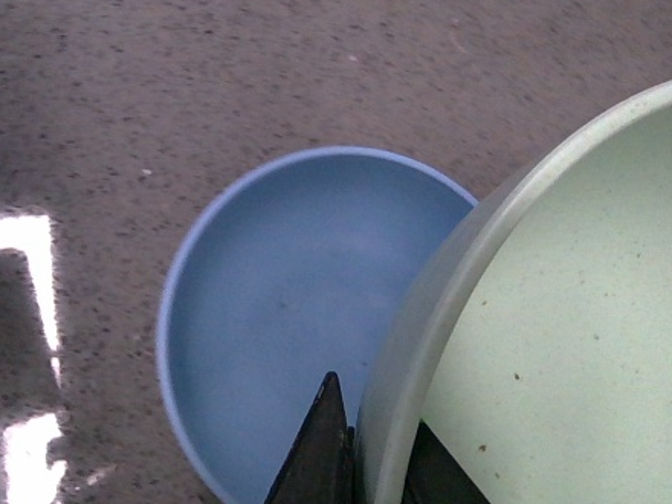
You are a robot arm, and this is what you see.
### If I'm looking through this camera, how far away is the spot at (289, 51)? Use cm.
26.5cm

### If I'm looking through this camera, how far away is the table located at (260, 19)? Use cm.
26.5cm

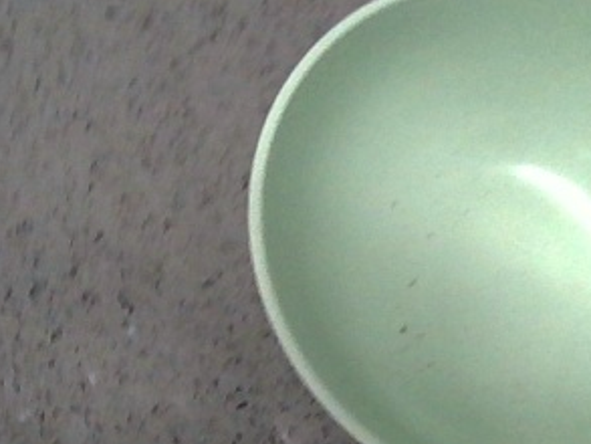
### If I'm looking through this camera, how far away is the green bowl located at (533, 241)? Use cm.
22.4cm

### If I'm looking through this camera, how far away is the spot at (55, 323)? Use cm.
22.1cm

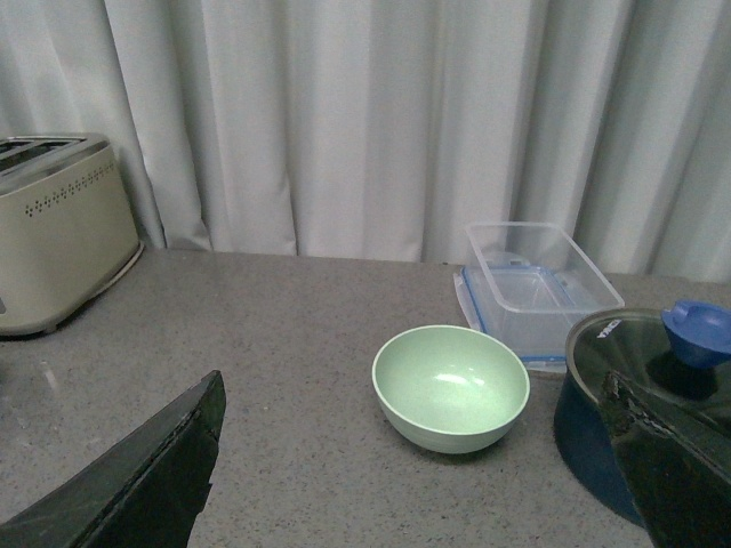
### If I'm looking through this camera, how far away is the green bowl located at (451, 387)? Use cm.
43.8cm

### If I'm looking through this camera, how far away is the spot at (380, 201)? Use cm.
63.5cm

